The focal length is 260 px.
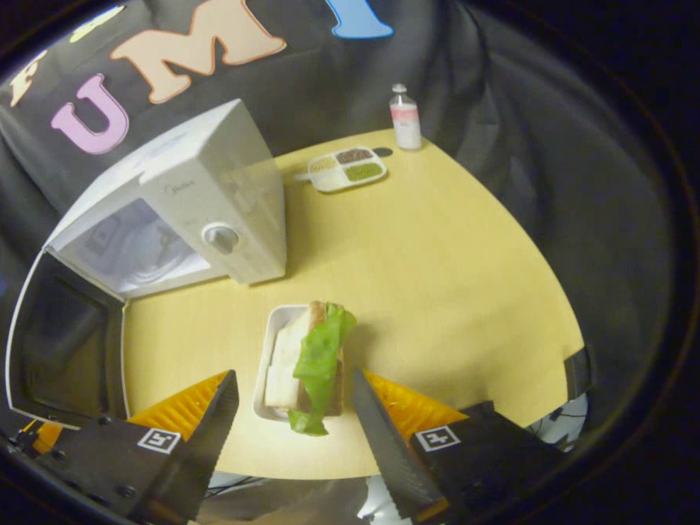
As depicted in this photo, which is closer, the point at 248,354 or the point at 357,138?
the point at 248,354

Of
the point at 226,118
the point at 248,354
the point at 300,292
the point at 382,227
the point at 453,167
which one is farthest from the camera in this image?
the point at 453,167

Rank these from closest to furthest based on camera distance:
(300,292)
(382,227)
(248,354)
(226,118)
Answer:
(226,118) → (248,354) → (300,292) → (382,227)

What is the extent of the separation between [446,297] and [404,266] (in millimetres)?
77

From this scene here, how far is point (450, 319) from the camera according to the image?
0.953 ft

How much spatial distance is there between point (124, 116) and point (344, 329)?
77.4 cm

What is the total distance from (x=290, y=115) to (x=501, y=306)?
2.091 ft

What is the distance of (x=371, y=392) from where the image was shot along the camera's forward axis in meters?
0.12

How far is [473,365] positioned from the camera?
0.816 ft

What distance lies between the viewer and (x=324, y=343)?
177mm

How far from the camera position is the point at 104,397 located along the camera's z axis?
219 mm

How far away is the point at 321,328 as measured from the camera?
0.607 feet

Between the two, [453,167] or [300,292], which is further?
[453,167]

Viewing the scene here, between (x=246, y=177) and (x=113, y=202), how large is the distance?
0.18 metres

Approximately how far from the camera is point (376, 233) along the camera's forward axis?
393mm

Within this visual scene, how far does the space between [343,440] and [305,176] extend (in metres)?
0.54

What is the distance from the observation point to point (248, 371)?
28.6 centimetres

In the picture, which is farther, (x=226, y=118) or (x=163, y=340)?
(x=163, y=340)

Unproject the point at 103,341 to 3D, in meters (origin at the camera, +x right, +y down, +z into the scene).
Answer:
(-0.473, 0.178, 0.286)

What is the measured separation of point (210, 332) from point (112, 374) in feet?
0.88

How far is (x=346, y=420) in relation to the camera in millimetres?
233

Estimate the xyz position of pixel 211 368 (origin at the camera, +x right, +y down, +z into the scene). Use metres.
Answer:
(-0.194, 0.176, 0.293)

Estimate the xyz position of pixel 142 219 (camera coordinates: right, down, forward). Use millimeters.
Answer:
(-499, -133, 452)
